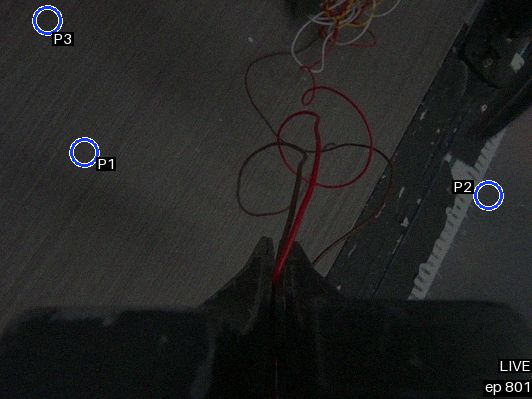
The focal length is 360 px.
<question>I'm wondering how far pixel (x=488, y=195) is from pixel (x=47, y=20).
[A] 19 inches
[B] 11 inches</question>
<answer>A</answer>
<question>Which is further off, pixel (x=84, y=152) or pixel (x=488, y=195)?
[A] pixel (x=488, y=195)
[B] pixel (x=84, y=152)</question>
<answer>A</answer>
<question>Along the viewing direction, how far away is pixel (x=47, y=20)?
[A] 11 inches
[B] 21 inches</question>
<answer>A</answer>
